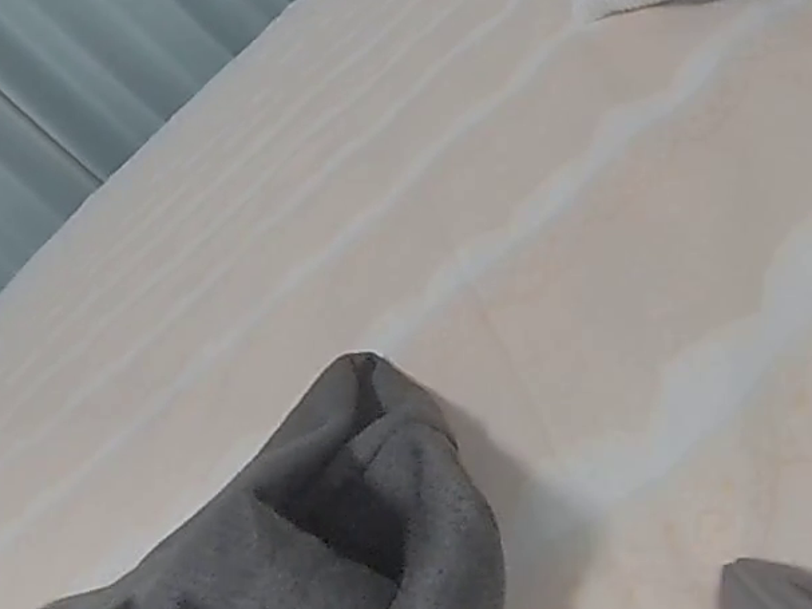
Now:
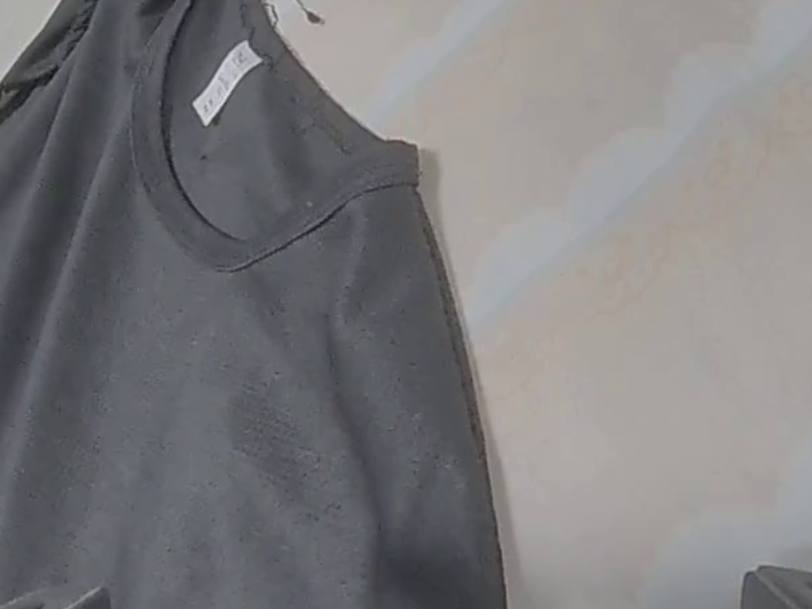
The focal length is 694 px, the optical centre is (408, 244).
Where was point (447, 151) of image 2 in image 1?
out of view
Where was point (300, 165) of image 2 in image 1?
out of view
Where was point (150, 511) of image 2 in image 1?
out of view
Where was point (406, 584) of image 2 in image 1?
out of view
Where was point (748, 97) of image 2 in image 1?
out of view
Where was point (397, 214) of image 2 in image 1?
out of view
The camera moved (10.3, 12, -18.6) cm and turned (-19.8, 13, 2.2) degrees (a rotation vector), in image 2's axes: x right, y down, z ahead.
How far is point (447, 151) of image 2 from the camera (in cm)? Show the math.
In image 1: out of view, so can't triangulate
Estimated depth: about 17.9 cm
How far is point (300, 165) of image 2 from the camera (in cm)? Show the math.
In image 1: out of view, so can't triangulate
Estimated depth: about 20.6 cm
